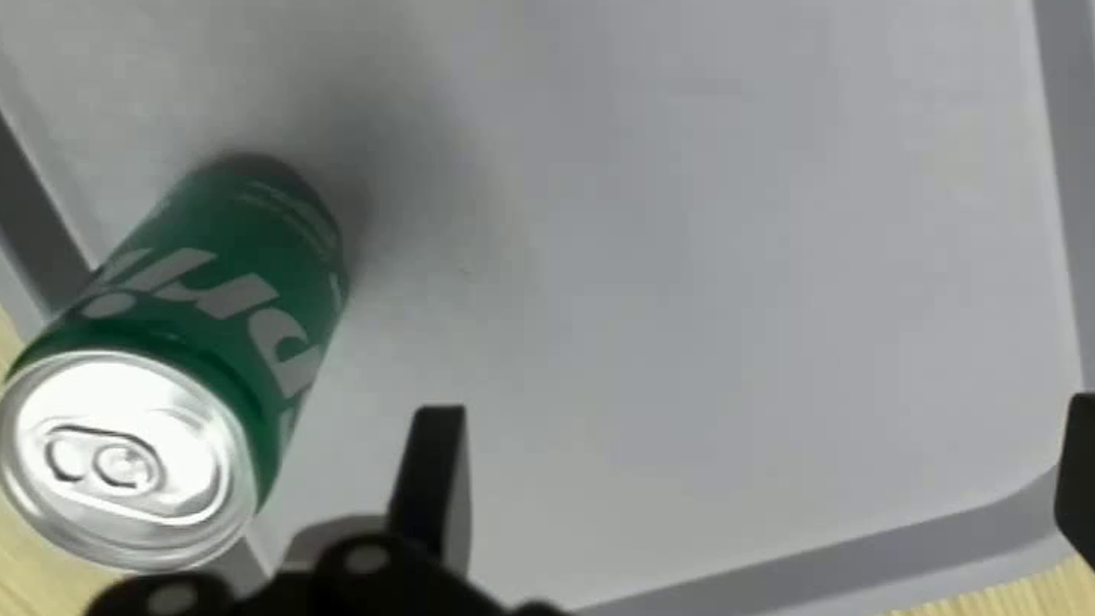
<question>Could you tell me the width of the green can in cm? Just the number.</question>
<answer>5.3</answer>
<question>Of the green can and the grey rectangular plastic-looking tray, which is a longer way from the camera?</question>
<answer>grey rectangular plastic-looking tray</answer>
